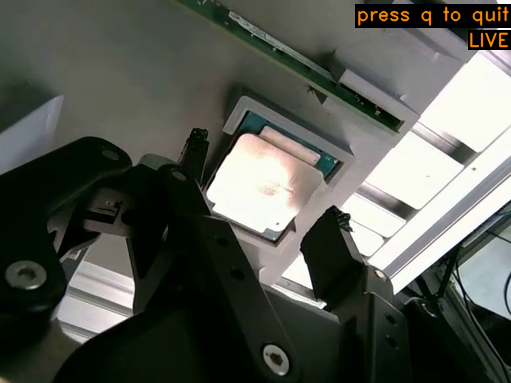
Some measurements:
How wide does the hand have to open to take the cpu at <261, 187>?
43 mm
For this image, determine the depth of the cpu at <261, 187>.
159 mm
